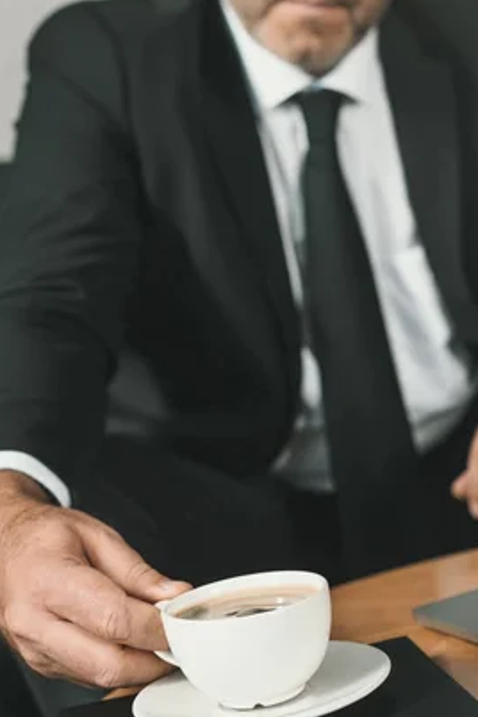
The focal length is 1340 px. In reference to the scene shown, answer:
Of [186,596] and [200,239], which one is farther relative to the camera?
[200,239]

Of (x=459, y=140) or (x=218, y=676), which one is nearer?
(x=218, y=676)

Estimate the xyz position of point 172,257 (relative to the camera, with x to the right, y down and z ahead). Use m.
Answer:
(-0.07, -0.11, 1.46)

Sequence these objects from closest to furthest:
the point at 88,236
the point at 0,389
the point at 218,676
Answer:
1. the point at 218,676
2. the point at 0,389
3. the point at 88,236

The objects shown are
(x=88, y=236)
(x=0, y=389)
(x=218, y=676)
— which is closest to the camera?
(x=218, y=676)

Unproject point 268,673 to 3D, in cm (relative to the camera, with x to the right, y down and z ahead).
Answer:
(1, 16, 67)

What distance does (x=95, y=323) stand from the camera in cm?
131

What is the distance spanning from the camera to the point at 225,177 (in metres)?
1.45

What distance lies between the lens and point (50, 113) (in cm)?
143

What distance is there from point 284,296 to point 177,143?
7.9 inches

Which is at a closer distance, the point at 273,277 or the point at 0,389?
the point at 0,389

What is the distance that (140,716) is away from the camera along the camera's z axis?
2.34 ft

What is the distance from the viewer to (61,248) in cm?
131

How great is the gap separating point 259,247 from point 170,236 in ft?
0.32

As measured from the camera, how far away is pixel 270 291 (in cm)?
145

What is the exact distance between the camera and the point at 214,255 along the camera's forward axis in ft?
4.71

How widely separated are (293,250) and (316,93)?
0.18 metres

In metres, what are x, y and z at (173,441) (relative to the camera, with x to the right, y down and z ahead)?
(-0.07, 0.09, 1.54)

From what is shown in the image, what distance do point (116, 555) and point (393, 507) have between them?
676 mm

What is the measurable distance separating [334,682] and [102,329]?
2.18 feet

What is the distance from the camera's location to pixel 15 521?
2.99ft

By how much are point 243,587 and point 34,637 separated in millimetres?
152

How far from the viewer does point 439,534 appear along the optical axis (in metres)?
1.51
